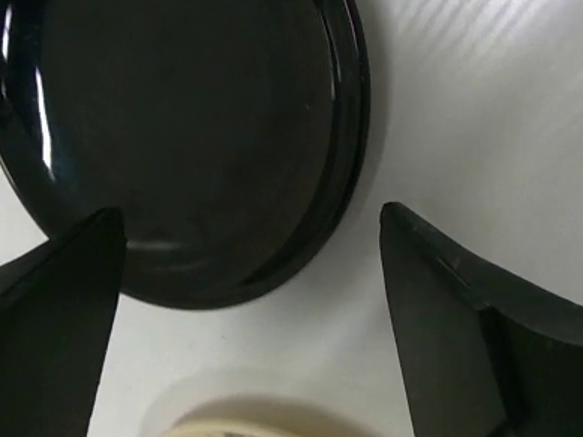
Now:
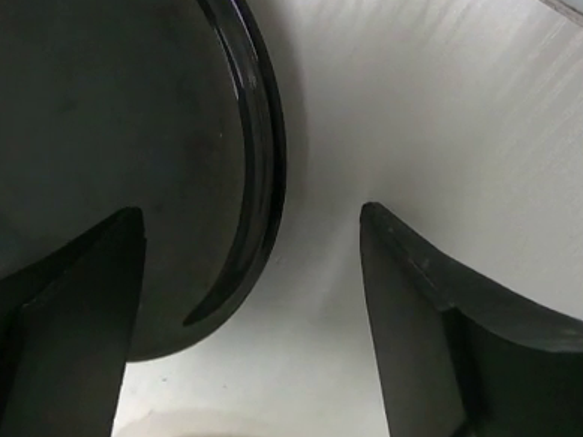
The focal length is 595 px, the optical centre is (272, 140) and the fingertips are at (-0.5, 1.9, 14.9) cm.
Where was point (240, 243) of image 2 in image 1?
[316, 206]
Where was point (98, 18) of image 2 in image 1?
out of view
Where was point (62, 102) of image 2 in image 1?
[164, 69]
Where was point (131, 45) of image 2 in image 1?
[238, 21]
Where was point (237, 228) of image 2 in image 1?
[314, 192]
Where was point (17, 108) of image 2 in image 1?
[122, 71]
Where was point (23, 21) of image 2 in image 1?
out of view
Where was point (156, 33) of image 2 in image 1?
[263, 12]
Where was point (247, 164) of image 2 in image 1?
[333, 133]
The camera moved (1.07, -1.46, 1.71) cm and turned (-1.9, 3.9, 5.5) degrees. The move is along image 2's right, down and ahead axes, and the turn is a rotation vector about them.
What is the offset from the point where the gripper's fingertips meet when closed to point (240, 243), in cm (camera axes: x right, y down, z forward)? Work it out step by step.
Match in image 1: (316, 206)
Lens distortion: small
Corrected for the turn = (316, 206) rotated by (1.9, -3.9, -5.5) degrees = (281, 183)
Parallax in y = 183 - 243 = -60 px
Pixels from centre = 183 - 140 = 43 px
Depth = (focal length * move down - pixels from centre * move ahead) / parallax = (595 * (-1.46) - 43 * 1.71) / (-60) = (-868.7 - 73.53) / (-60) = -942.23 / (-60) = 15.7 cm
Right of the camera = (x - centre x) * depth / focal length = (240 - 272) * 15.7 / 595 = -0.8 cm
Down from the camera = (y - centre y) * depth / focal length = (243 - 140) * 15.7 / 595 = 2.7 cm
Offset = (right, down, depth) - fingertips = (-0.8, 2.7, 15.7) - (-0.5, 1.9, 14.9) = (-0.3, 0.8, 0.8) cm
Between the fingers? maybe
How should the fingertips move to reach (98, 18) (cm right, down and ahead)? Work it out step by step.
Match in image 1: out of view, so can't triangulate
Estimated depth ≈ 15.7 cm
Right of the camera = (x - centre x) * depth / focal length = (98 - 272) * 15.7 / 595 = -4.6 cm
Down from the camera = (y - centre y) * depth / focal length = (18 - 140) * 15.7 / 595 = -3.2 cm
Offset = (right, down, depth) - fingertips = (-4.6, -3.2, 15.7) - (-0.5, 1.9, 14.9) = (-4.1, -5.1, 0.8) cm
Between the fingers? no
